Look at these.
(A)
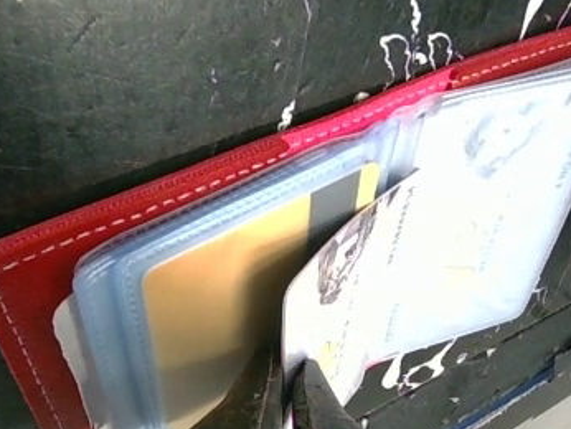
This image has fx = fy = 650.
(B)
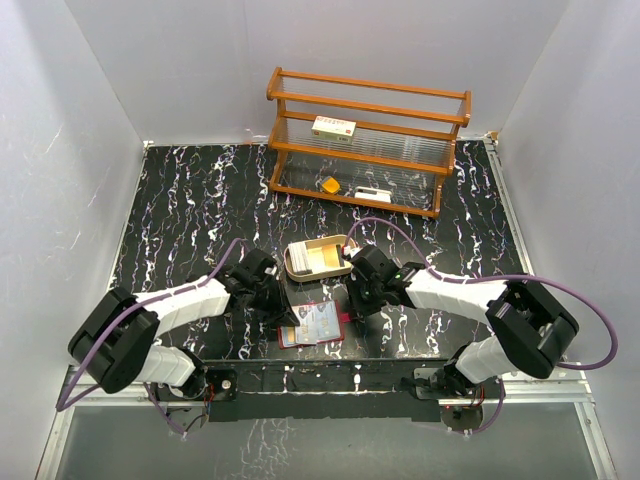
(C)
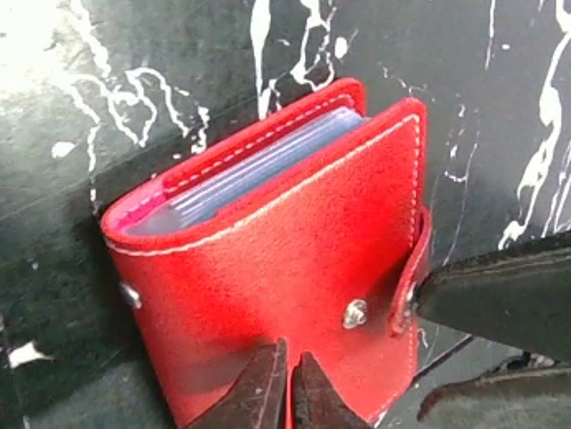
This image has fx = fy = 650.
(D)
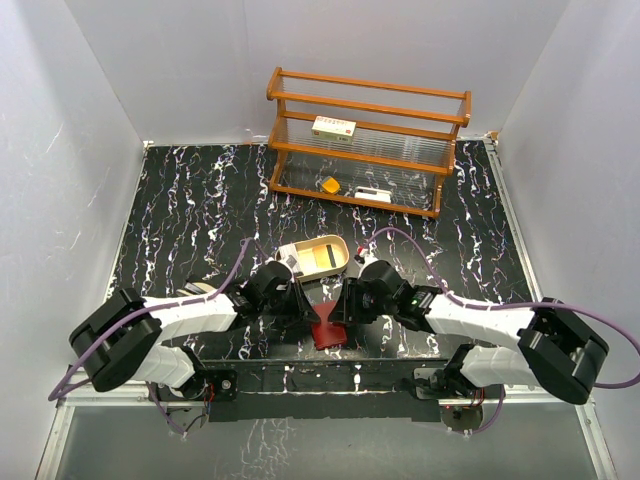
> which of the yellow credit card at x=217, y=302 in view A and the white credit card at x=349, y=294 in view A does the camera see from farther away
The white credit card
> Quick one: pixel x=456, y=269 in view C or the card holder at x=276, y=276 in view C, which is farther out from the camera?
Pixel x=456, y=269 in view C
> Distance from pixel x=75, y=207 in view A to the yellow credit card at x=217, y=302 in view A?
37 mm
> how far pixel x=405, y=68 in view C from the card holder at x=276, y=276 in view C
74 mm
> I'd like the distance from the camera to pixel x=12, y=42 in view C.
104 mm
